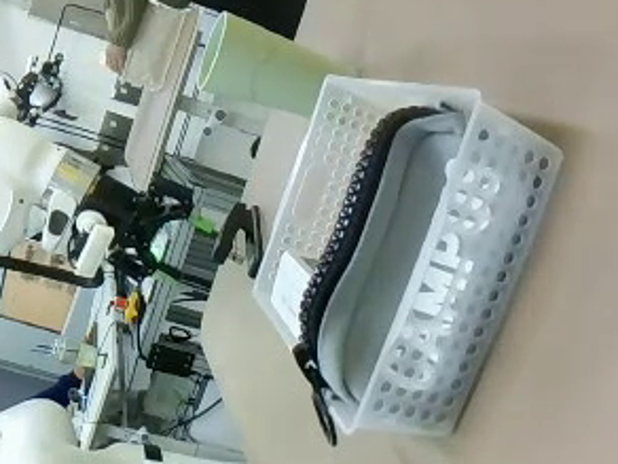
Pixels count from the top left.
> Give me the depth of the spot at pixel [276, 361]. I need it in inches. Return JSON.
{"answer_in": 31.5}
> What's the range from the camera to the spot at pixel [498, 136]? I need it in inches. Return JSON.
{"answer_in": 16.5}
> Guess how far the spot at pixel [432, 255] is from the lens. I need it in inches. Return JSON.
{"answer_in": 16.7}
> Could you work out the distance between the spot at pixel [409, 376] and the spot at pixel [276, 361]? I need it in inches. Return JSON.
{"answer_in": 14.8}
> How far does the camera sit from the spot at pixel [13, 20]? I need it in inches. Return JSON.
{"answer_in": 178.2}
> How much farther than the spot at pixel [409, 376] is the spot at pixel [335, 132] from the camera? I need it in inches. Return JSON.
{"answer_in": 9.6}
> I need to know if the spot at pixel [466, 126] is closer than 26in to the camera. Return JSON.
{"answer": true}
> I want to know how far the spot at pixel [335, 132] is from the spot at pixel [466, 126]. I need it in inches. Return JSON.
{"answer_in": 9.8}
